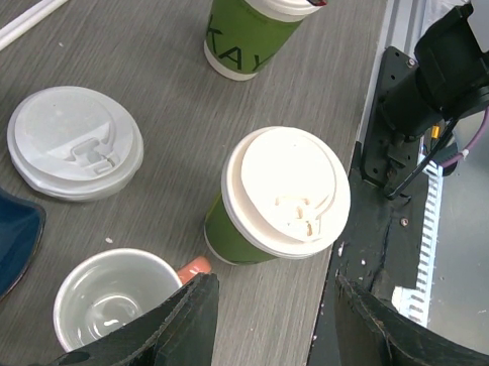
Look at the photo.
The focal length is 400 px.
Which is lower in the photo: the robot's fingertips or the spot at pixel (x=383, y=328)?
the spot at pixel (x=383, y=328)
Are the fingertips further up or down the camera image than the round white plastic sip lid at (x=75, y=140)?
down
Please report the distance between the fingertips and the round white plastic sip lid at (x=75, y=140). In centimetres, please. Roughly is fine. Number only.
22
